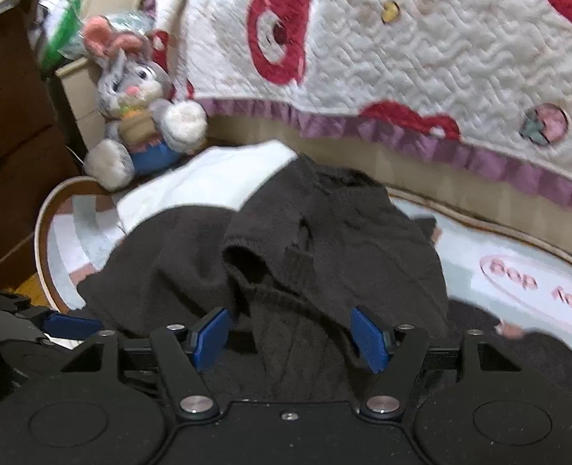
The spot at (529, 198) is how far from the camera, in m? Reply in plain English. The spot at (529, 198) sits 0.392 m from the camera.
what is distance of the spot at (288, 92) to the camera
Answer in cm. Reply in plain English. The depth of the spot at (288, 92) is 60.8 cm.
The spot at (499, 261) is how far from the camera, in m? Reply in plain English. The spot at (499, 261) lies at roughly 0.397 m from the camera.
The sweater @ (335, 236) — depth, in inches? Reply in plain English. Along the camera's viewing axis, the sweater @ (335, 236) is 15.0 in out.
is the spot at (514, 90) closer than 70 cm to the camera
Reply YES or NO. YES
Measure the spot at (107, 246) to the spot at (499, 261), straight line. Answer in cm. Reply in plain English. The segment joining the spot at (107, 246) and the spot at (499, 261) has a length of 69.9 cm.
